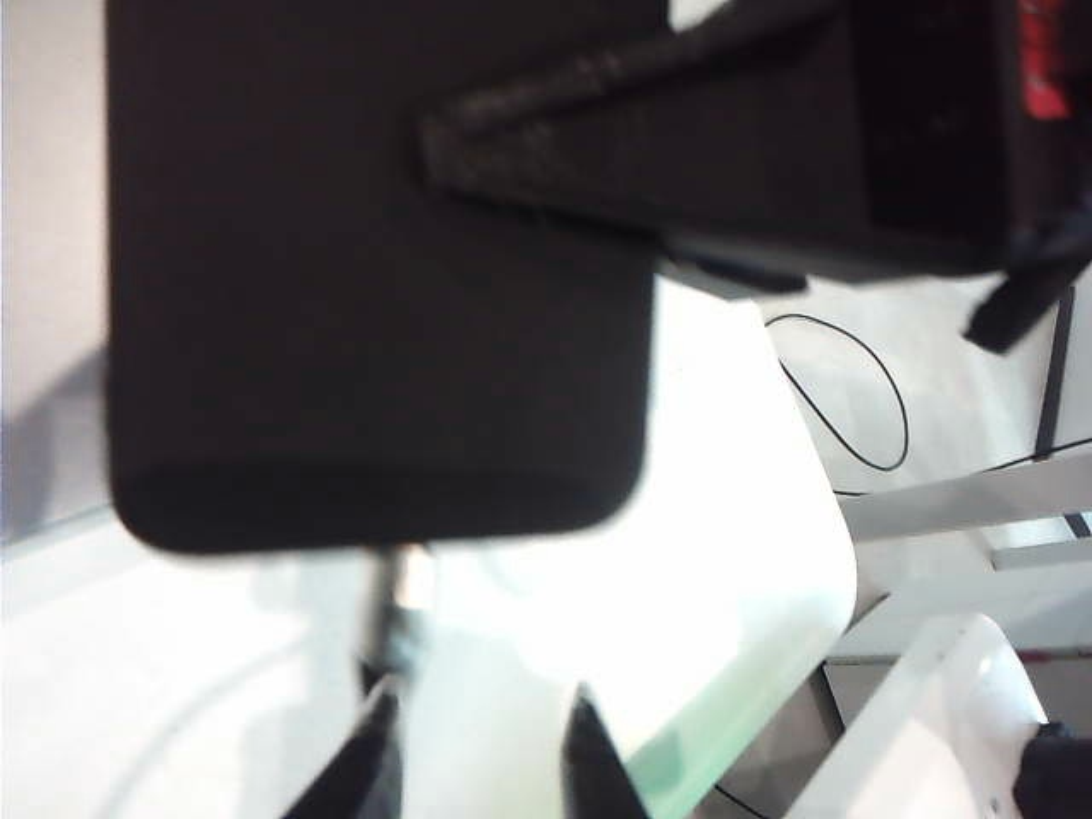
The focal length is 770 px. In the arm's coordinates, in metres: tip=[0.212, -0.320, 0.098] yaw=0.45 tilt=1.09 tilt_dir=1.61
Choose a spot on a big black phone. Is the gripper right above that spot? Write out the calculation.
Big black phone: pixel (377, 256)
Where the gripper would land: (168, 742)
Offset right in the image ≈ -0.021 m, ignoring height (the point only appears right of the landing spot because of the viewpoint)
Offset up in the image ≈ 0.059 m
Image right, in the arm's axes = (cos(yaw), sin(yaw)) = (cos(0.45), sin(0.45)) = (0.900, 0.435)
Image up, in the arm's axes = (-sin(yaw), cos(yaw)) = (-0.435, 0.900)
Move = offset right × image right + offset up × image up = -0.021 × (0.900, 0.435) + 0.059 × (-0.435, 0.900) = (-0.045, 0.044) m
Target = tip + move = (0.212, -0.320) + (-0.045, 0.044) = (0.167, -0.276) m
Distance to move = √((-0.045)² + 0.044²) = 0.063 m
Lined up (within 0.02 m)? 0.063 ≥ 0.02, so no
